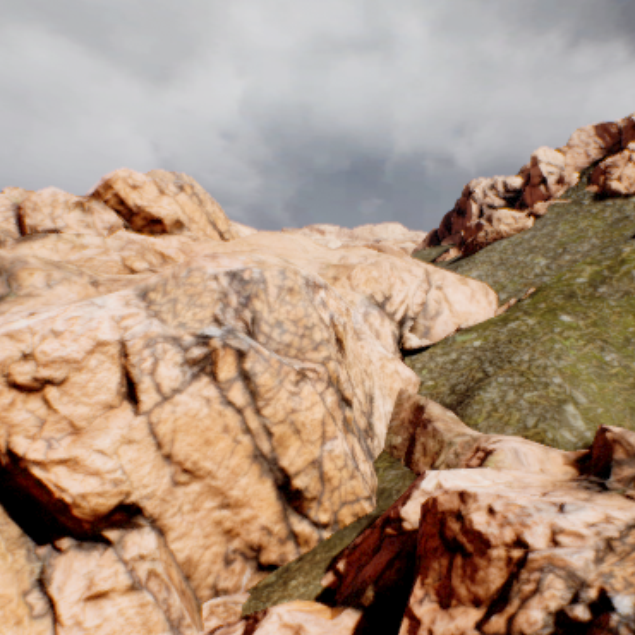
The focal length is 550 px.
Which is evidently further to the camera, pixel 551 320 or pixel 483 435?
pixel 551 320

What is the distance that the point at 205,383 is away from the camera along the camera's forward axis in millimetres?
25142

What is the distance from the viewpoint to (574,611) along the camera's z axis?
1283cm

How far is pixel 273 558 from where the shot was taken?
26.5 m

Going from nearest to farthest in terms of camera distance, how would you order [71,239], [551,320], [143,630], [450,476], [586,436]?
[143,630] < [450,476] < [586,436] < [71,239] < [551,320]

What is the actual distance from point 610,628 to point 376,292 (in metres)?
33.5

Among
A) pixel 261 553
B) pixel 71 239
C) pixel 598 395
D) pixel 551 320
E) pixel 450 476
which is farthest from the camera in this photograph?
pixel 551 320

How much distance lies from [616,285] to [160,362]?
38573mm

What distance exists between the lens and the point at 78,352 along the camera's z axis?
78.4 feet

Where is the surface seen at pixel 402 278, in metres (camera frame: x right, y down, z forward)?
(7.24, -3.07, 46.17)

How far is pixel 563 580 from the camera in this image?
13787 mm

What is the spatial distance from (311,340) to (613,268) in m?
32.6

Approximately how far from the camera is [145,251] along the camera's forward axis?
4055cm

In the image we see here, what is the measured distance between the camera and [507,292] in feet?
213

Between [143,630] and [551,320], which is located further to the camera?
[551,320]

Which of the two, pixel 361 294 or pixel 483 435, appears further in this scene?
pixel 361 294

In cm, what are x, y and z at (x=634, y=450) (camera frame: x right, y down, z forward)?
(1482, 623, 2392)

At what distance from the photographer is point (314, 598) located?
76.4ft

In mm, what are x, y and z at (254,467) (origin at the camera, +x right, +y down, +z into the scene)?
(-2918, 7205, 25826)

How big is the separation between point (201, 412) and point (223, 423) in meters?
1.14

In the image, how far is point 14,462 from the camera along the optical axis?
22.2m

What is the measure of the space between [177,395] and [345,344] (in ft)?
38.9

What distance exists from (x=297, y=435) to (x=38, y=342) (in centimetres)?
1185
